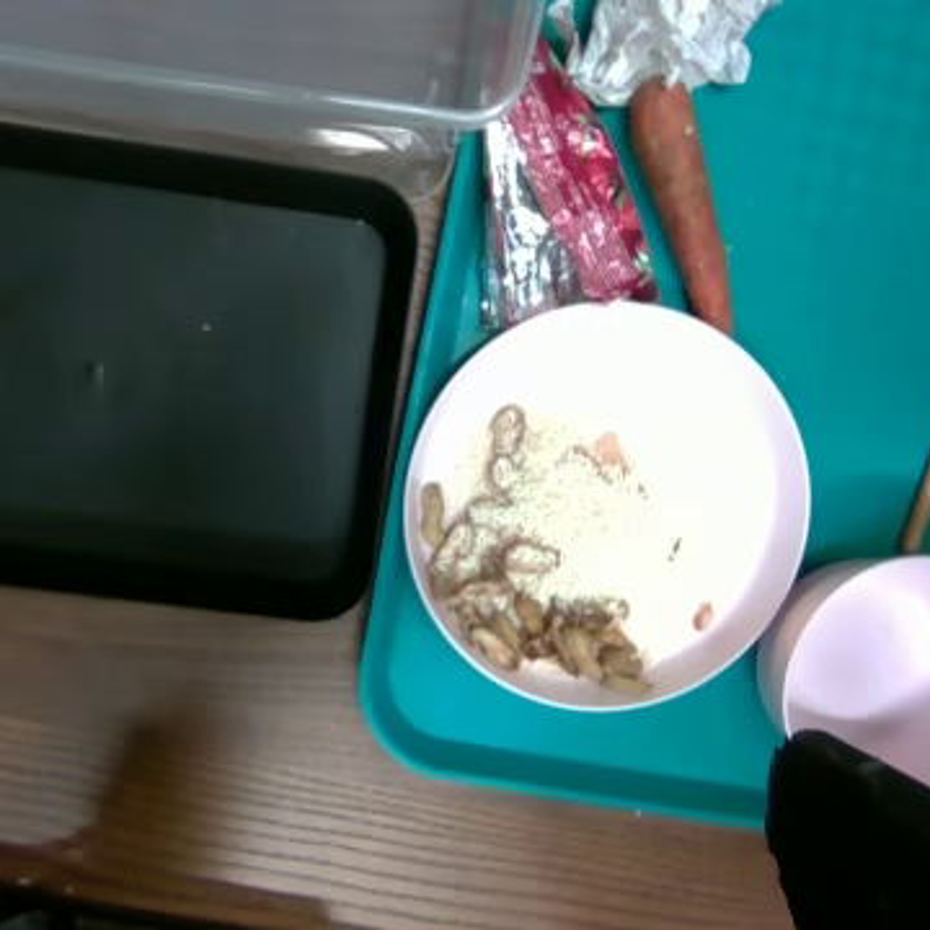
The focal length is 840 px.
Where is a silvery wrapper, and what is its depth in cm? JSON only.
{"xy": [672, 40], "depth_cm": 34.9}
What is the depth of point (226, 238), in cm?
37.5
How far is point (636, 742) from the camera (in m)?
0.413
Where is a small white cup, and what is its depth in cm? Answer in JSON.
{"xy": [897, 654], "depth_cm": 40.7}
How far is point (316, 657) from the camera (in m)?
0.397
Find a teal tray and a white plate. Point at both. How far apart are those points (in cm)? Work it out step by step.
Teal tray: at (874, 140), depth ≈ 38.9 cm
White plate: at (626, 370), depth ≈ 38.3 cm
Difference across the image ≈ 16.1 cm
Depth difference = 38.9 − 38.3 = 0.6 cm
Straight-line distance = √(difference across the image² + depth difference²) = √(16.1² + 0.6²) = 16.1 cm
